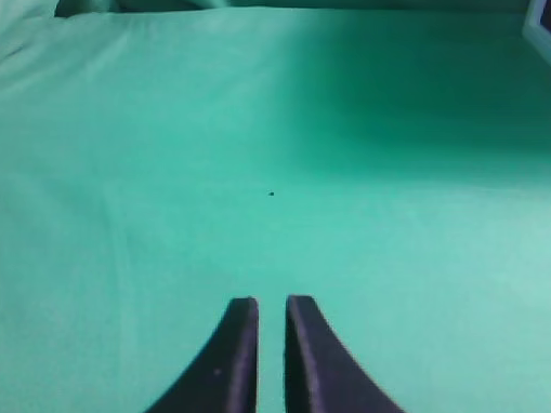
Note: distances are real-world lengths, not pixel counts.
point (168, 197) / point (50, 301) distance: 116 mm
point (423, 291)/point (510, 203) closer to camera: point (423, 291)
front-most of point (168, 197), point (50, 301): point (50, 301)
